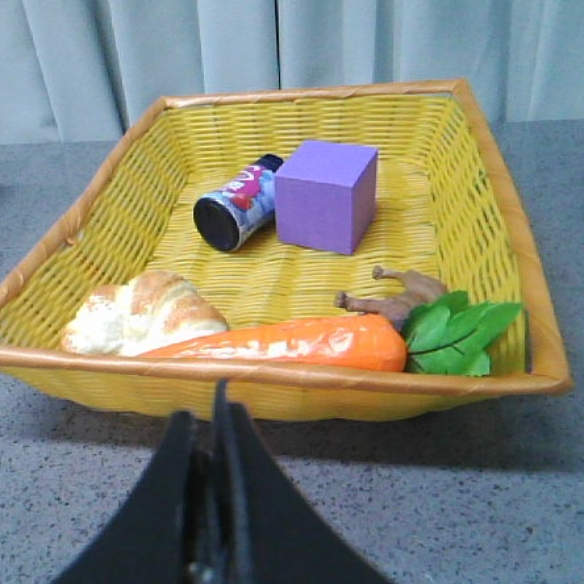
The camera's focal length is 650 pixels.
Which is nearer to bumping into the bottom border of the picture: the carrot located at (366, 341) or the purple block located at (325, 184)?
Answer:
the carrot
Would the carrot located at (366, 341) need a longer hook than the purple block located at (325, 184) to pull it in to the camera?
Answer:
no
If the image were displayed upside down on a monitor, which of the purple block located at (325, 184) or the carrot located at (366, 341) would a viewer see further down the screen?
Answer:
the purple block
